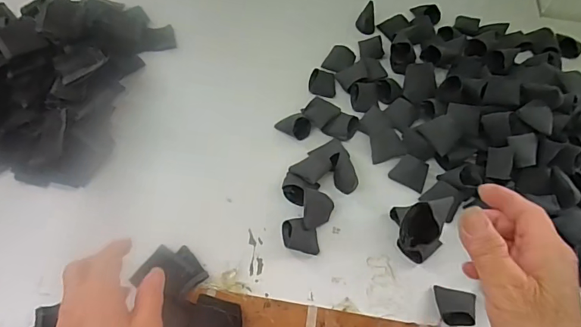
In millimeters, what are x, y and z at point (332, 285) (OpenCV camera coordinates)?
(44, 128, 441)

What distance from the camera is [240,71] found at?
23.12 inches

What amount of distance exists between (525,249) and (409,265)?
0.203 meters

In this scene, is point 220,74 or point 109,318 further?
point 220,74

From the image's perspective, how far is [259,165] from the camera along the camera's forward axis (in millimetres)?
506

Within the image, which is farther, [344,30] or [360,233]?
[344,30]

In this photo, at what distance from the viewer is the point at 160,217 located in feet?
1.549

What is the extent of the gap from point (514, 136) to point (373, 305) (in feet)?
0.794

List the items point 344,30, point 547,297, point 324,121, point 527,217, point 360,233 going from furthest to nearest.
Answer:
point 344,30 → point 324,121 → point 360,233 → point 527,217 → point 547,297

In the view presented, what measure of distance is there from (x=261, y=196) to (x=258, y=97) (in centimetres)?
14.5

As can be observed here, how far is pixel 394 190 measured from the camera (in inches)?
19.65

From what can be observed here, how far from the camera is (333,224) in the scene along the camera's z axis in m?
0.477

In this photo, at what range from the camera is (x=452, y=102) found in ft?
1.755

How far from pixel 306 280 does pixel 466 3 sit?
0.542 m

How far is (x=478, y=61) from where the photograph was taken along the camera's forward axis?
572mm

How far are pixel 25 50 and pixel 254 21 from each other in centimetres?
32.2

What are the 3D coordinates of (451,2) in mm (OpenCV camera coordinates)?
(266, -267, 702)

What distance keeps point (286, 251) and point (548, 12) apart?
0.582 metres

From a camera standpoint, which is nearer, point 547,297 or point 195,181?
point 547,297

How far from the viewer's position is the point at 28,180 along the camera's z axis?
48.3cm

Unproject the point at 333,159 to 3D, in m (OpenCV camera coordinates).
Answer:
(0.049, -0.004, 0.490)

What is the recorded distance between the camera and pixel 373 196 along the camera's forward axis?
497 millimetres

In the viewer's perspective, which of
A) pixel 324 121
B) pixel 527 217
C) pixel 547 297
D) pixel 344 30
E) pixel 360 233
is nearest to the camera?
pixel 547 297
